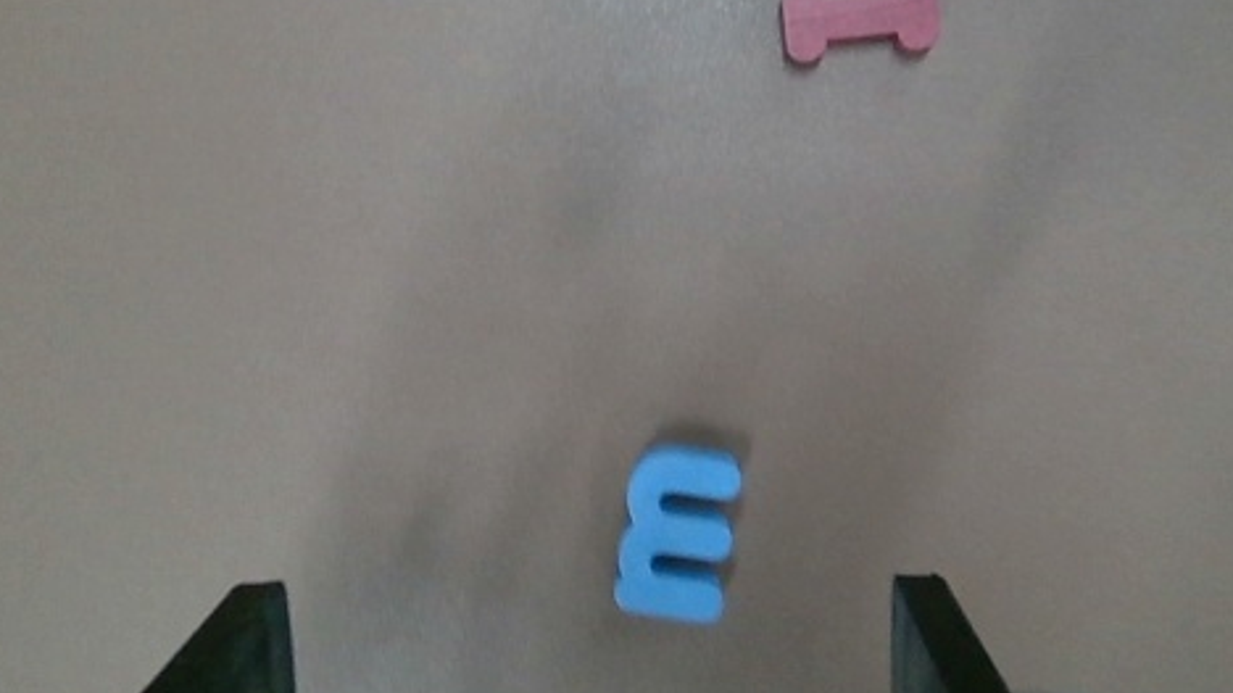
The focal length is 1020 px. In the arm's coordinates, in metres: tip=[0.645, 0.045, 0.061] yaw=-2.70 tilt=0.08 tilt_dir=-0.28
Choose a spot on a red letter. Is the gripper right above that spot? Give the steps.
Red letter: at (860, 17)
Where the gripper would land: (625, 480)
Gap right in the image ≈ 0.051 m
Gap up in the image ≈ 0.099 m
Image right, in the arm's axes = (cos(yaw), sin(yaw)) = (cos(-2.70), sin(-2.70)) = (-0.904, -0.427)
Image up, in the arm's axes = (-sin(yaw), cos(yaw)) = (0.427, -0.904)
Move = gap right × image right + gap up × image up = 0.051 × (-0.904, -0.427) + 0.099 × (0.427, -0.904) = (-0.004, -0.111) m
Target = tip + move = (0.645, 0.045) + (-0.004, -0.111) = (0.641, -0.066) m
Length of the move = √((-0.004)² + (-0.111)²) = 0.111 m
Lined up (within 0.02 m)? 0.111 ≥ 0.02, so no
